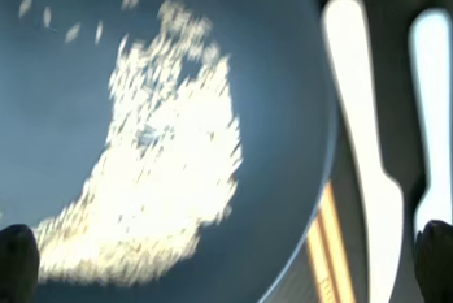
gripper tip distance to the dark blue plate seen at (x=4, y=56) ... 13.0 centimetres
